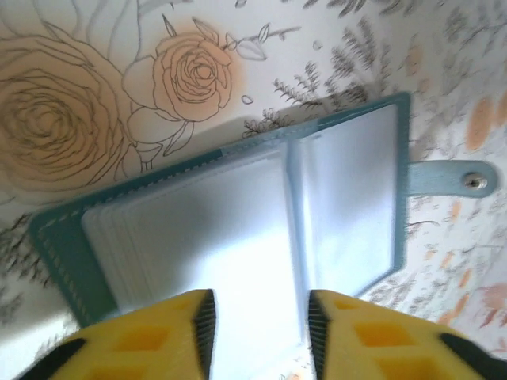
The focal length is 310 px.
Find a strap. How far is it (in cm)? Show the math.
Position in the image: (453, 180)
Edges: (452, 195), (454, 160)
Span in pixels = √((454 − 452)² + (195 − 160)²) = 35 px
Real span ≈ 1.9 cm
Depth = focal length × real span / span in pixels = 310 × 1.9 / 35 = 16.8 cm
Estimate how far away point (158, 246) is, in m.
0.09
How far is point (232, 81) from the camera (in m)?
0.10
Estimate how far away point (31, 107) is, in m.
0.07
